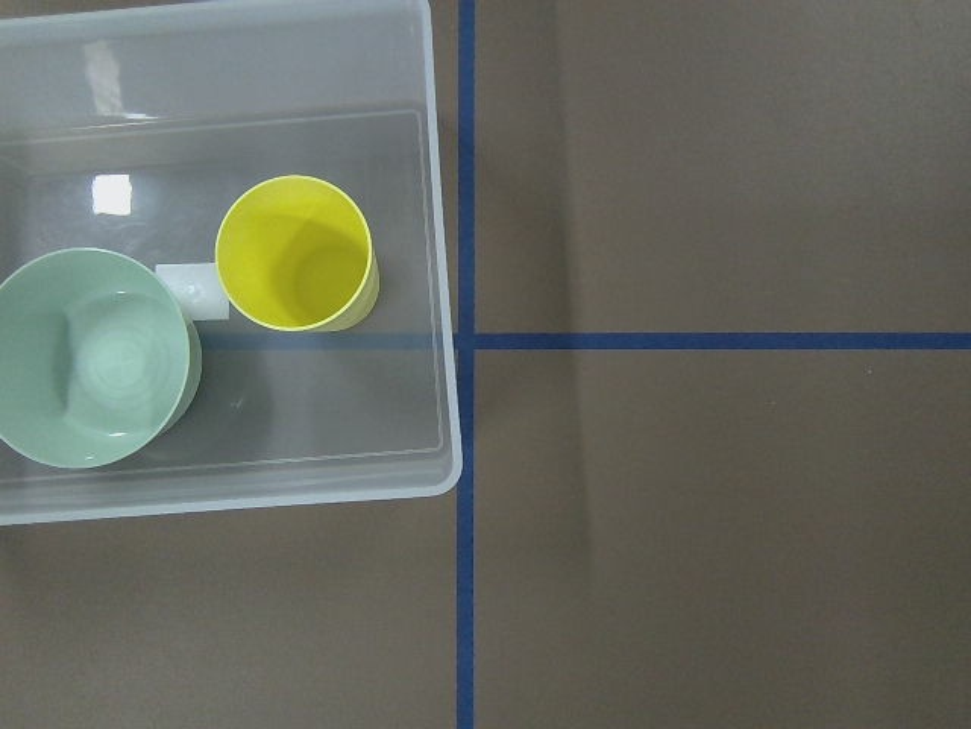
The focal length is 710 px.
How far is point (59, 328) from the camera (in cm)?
42.3
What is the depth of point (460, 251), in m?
0.43
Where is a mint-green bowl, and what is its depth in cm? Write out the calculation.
Location: (99, 345)
Edges: (100, 251), (100, 463)
Size in the image = 463 - 251 = 212 px
Actual size: about 11.9 cm
Distance from the camera = focal length * actual size / size in the image = 710 * 11.9 / 212 = 39.9 cm
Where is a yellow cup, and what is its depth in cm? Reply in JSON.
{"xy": [295, 251], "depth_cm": 41.5}
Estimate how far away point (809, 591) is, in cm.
41.0
